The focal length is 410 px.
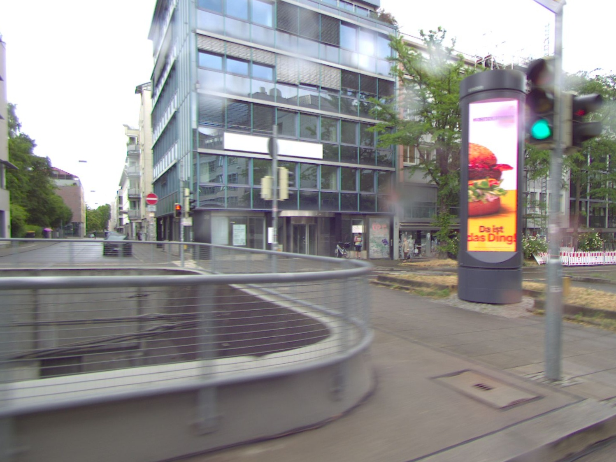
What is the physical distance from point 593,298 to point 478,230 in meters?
2.58

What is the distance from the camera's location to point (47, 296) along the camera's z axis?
8997 mm

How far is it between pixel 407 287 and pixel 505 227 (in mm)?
3315

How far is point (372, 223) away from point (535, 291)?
2067 cm

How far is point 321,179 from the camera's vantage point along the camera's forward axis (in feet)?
107

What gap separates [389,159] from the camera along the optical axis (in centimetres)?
2934

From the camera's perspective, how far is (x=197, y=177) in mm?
22696

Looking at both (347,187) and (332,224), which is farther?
(347,187)

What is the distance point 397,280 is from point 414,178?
20172 millimetres

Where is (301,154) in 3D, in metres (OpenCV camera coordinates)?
(-0.40, -4.63, 25.59)

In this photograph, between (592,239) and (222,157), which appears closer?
(222,157)

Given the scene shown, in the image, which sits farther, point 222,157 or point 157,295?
point 222,157

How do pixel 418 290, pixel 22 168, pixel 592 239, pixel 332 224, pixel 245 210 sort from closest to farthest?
1. pixel 418 290
2. pixel 245 210
3. pixel 332 224
4. pixel 592 239
5. pixel 22 168

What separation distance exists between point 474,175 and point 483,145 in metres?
0.66

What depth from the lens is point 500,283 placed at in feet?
28.9

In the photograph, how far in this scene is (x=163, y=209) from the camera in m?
31.5

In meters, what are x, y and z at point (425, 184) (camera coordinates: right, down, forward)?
(9.09, -3.42, 31.00)

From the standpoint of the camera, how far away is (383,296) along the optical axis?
31.7 feet

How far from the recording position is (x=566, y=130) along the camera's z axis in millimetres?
4147

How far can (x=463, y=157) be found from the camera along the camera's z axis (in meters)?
9.23

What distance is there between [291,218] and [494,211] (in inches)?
699

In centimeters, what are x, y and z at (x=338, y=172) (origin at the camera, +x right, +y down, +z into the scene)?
(206, -373, 2696)

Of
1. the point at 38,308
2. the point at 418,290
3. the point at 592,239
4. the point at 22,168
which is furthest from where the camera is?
the point at 22,168
